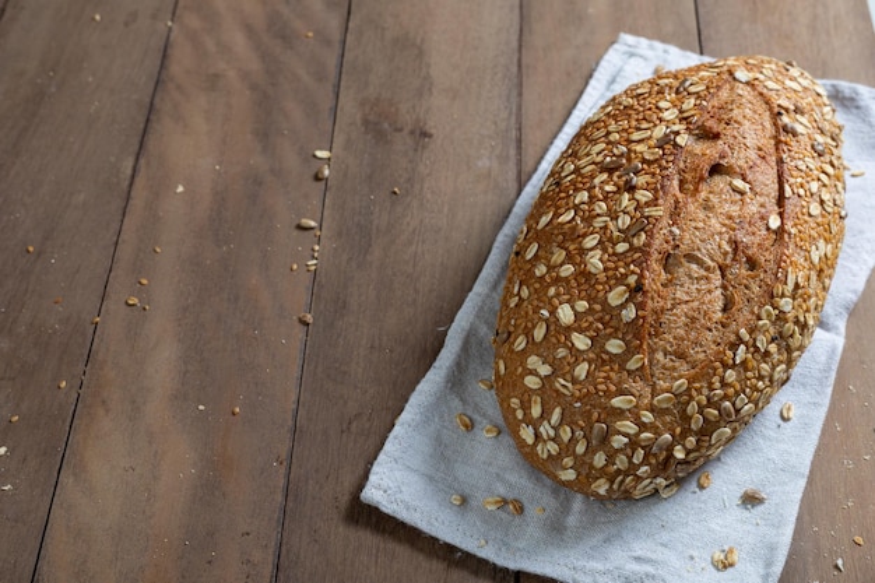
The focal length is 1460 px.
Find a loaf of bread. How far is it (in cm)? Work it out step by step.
Position in the image: (670, 276)
Endpoints: (557, 481), (783, 66)
Span in the image = sqrt((783 - 557)^2 + (481 - 66)^2) = 473 px
Physical span: about 22.0 cm
Depth = focal length * physical span / span in the image = 1460 * 22.0 / 473 = 67.9 cm
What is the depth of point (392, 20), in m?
0.877
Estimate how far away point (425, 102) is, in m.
0.845
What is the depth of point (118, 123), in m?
0.835
